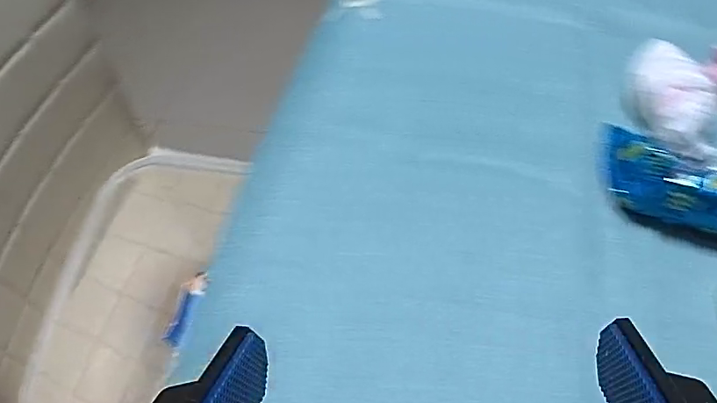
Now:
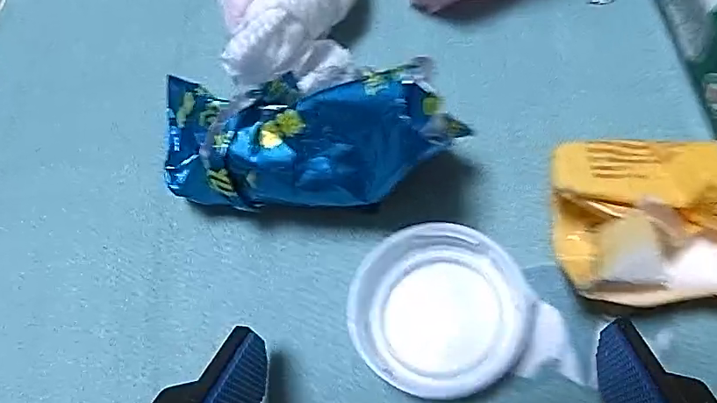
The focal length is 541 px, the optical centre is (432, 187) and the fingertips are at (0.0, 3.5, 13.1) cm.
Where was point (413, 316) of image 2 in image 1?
out of view
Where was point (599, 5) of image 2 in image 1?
out of view
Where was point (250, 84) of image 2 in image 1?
[685, 151]
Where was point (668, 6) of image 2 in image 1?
out of view
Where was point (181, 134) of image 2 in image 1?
[618, 164]
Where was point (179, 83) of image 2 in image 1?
[621, 132]
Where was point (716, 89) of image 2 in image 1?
out of view
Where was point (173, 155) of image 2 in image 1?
[612, 175]
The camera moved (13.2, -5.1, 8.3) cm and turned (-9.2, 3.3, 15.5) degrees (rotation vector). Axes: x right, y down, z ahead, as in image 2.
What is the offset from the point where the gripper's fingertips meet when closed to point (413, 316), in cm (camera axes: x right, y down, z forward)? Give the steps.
Match in image 1: out of view, so can't triangulate
Depth by eye ≈ 12.8 cm
Right of the camera = (x - centre x) · depth / focal length = (413 - 432) · 12.8 / 541 = -0.4 cm
Down from the camera = (y - centre y) · depth / focal length = (316 - 187) · 12.8 / 541 = 3.1 cm
Offset = (right, down, depth) - fingertips = (-0.4, 3.1, 12.8) - (0.0, 3.5, 13.1) = (-0.4, -0.4, -0.3) cm
Between the fingers? yes
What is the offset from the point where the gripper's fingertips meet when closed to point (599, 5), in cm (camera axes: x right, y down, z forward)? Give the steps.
Match in image 1: out of view, so can't triangulate
Depth by eye ≈ 16.7 cm
Right of the camera ≈ 5.6 cm
Down from the camera ≈ -6.1 cm
Offset = (right, down, depth) - fingertips = (5.6, -6.1, 16.7) - (0.0, 3.5, 13.1) = (5.6, -9.6, 3.6) cm
Between the fingers? no
